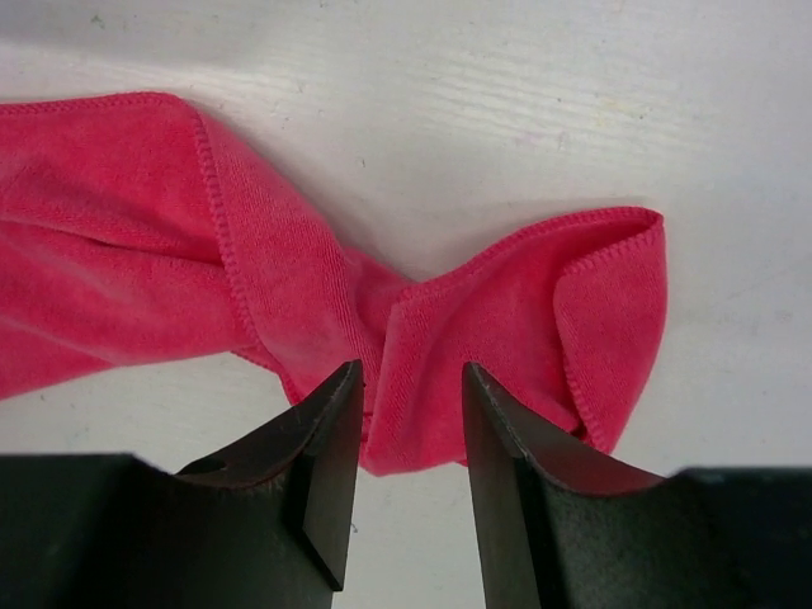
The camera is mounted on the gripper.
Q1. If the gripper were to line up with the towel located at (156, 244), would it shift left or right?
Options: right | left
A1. left

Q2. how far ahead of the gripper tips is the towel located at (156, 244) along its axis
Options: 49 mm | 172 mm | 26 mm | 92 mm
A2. 92 mm

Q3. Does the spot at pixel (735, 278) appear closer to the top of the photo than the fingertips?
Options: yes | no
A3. yes

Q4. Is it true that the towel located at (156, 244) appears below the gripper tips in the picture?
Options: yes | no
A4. no

